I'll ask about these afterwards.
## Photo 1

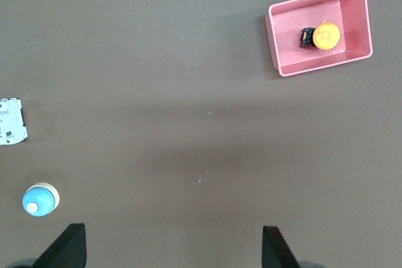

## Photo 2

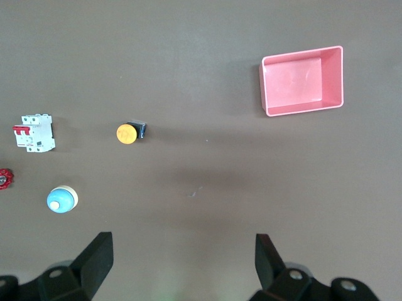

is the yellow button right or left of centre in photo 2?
left

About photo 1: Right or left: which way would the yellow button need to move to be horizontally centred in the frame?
left

